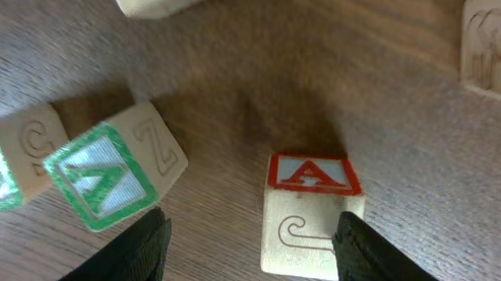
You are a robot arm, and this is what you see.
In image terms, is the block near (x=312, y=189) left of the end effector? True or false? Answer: False.
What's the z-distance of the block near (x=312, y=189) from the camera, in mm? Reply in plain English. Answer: The block near (x=312, y=189) is at a depth of 99 millimeters.
